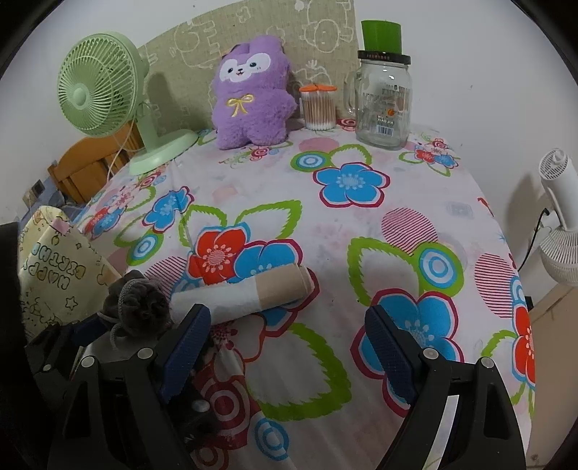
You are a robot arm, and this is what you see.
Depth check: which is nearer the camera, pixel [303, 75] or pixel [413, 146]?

Pixel [413, 146], by the look of it.

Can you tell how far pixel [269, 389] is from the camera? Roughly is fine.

About 11 cm from the camera.

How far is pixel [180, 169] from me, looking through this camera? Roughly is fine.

I'd estimate 32 cm.

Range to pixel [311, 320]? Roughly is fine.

Approximately 14 cm.

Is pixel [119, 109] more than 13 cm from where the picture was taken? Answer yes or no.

Yes.

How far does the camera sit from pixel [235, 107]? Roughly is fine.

Estimated at 28 cm.

